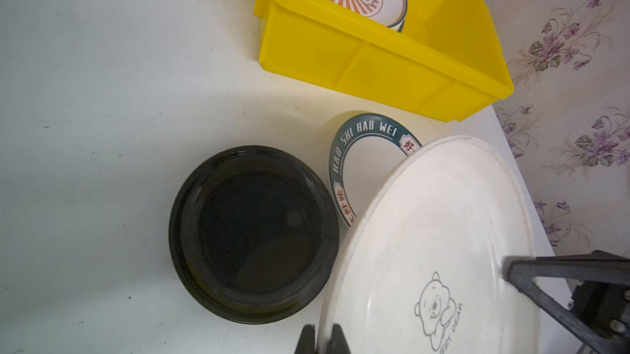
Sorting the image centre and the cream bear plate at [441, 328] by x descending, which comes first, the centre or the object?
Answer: the object
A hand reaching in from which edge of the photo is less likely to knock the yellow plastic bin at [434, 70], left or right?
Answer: left
